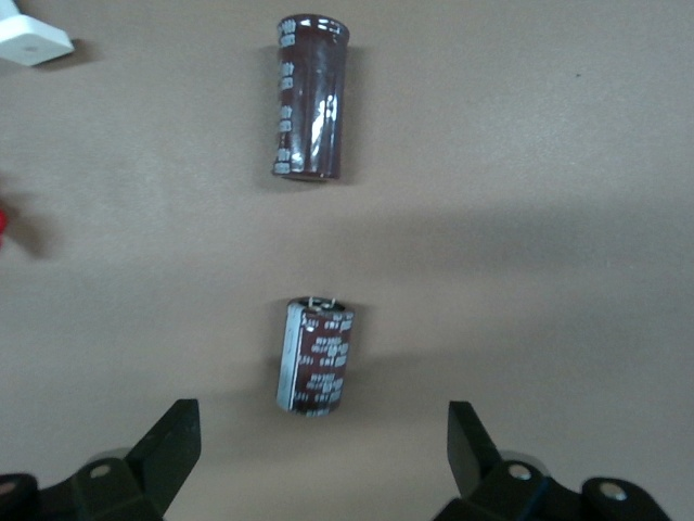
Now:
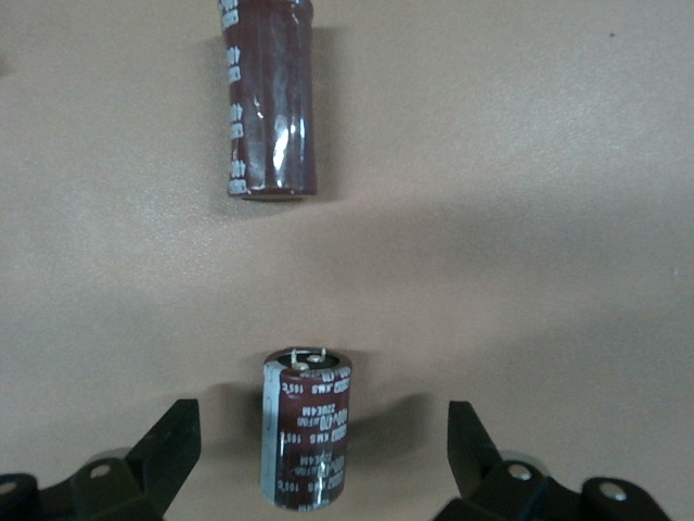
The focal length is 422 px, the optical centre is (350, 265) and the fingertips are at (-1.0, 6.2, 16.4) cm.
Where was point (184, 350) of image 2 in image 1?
[222, 292]
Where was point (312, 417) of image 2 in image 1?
[323, 345]
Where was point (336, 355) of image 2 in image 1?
[343, 305]
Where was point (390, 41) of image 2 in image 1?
[406, 63]
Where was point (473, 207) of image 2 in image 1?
[458, 200]
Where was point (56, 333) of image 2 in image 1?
[121, 270]
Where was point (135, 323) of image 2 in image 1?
[184, 268]
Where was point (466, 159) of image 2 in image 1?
[456, 161]
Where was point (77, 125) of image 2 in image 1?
[152, 106]
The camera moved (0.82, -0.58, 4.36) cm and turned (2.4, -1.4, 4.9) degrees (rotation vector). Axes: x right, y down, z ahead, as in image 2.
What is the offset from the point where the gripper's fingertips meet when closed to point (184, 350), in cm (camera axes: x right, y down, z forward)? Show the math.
Same point in image 1: (222, 292)
Lens distortion: small
Corrected for the turn = (222, 292) rotated by (-2.4, 1.4, -4.9) degrees = (236, 320)
Shift in x = 236 − 184 = 52 px
Pixels from centre = 236 − 350 = -114 px
Depth = (focal length × move right − pixels from centre × move ahead) ÷ shift = (422 × 0.82 − (-114) × 4.36) ÷ 52 = (346.04 − (-497.04)) ÷ 52 = 843.08 ÷ 52 = 16.2 cm
Right of the camera = (x − centre x) × depth ÷ focal length = (184 − 350) × 16.2 ÷ 422 = -6.4 cm
Down from the camera = (y − centre y) × depth ÷ focal length = (350 − 265) × 16.2 ÷ 422 = 3.3 cm
Offset = (right, down, depth) − fingertips = (-6.4, 3.3, 16.2) − (-1.0, 6.2, 16.4) = (-5.4, -2.9, -0.2) cm
Between the fingers? no
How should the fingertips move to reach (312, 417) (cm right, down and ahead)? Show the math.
Same point in image 1: (323, 345)
Lens distortion: small
Corrected for the turn = (323, 345) rotated by (-2.4, 1.4, -4.9) degrees = (341, 365)
Shift in y = 365 − 417 = -52 px
Pixels from centre = 365 − 265 = 100 px
Depth = (focal length × move down − pixels from centre × move ahead) ÷ shift = (422 × (-0.58) − 100 × 4.36) ÷ (-52) = (-244.76 − 436) ÷ (-52) = -680.76 ÷ (-52) = 13.1 cm
Right of the camera = (x − centre x) × depth ÷ focal length = (312 − 350) × 13.1 ÷ 422 = -1.2 cm
Down from the camera = (y − centre y) × depth ÷ focal length = (417 − 265) × 13.1 ÷ 422 = 4.7 cm
Offset = (right, down, depth) − fingertips = (-1.2, 4.7, 13.1) − (-1.0, 6.2, 16.4) = (-0.2, -1.5, -3.3) cm
Between the fingers? maybe
